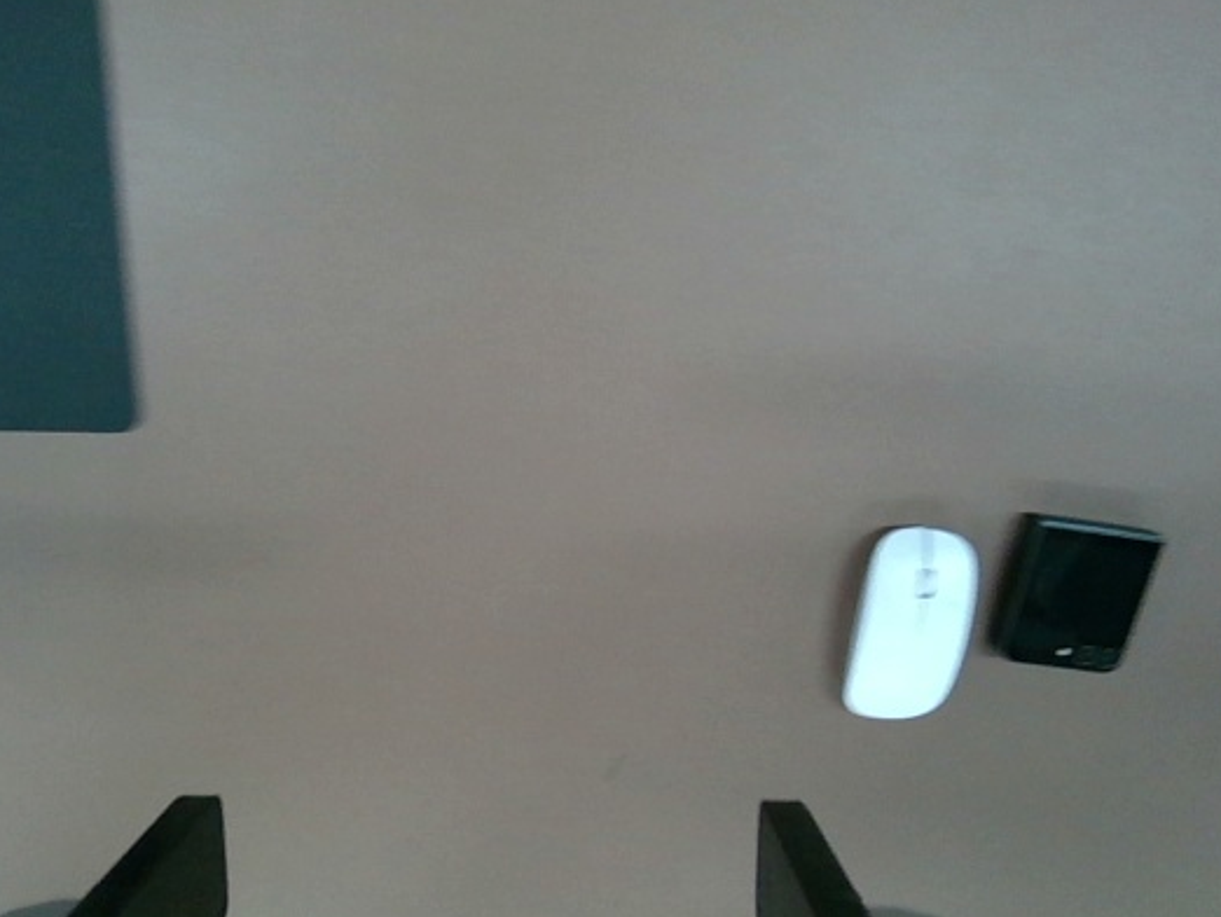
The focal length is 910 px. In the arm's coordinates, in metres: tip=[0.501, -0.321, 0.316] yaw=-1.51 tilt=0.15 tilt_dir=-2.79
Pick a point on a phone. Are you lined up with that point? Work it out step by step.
Phone: at (1079, 571)
Spot straight below the gripper: (500, 482)
Error right in the image ~ 0.314 m
Error up in the image ~ -0.055 m
Image right, in the arm's axes = (cos(yaw), sin(yaw)) = (cos(-1.51), sin(-1.51)) = (0.061, -0.998)
Image up, in the arm's axes = (-sin(yaw), cos(yaw)) = (0.998, 0.061)
Move = error right * image right + error up * image up = 0.314 * (0.061, -0.998) + (-0.055) * (0.998, 0.061) = (-0.036, -0.317) m
Goal = tip + move = (0.501, -0.321) + (-0.036, -0.317) = (0.465, -0.638) m
Length of the move = sqrt((-0.036)**2 + (-0.317)**2) = 0.319 m
Lined up (within 0.02 m)? 0.319 >= 0.02, so no
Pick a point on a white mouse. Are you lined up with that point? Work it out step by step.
White mouse: at (911, 635)
Spot straight below the gripper: (500, 482)
Error right in the image ~ 0.217 m
Error up in the image ~ -0.083 m
Image right, in the arm's axes = (cos(yaw), sin(yaw)) = (cos(-1.51), sin(-1.51)) = (0.061, -0.998)
Image up, in the arm's axes = (-sin(yaw), cos(yaw)) = (0.998, 0.061)
Move = error right * image right + error up * image up = 0.217 * (0.061, -0.998) + (-0.083) * (0.998, 0.061) = (-0.070, -0.222) m
Goal = tip + move = (0.501, -0.321) + (-0.070, -0.222) = (0.431, -0.543) m
Length of the move = sqrt((-0.070)**2 + (-0.222)**2) = 0.233 m
Lined up (within 0.02 m)? 0.233 >= 0.02, so no
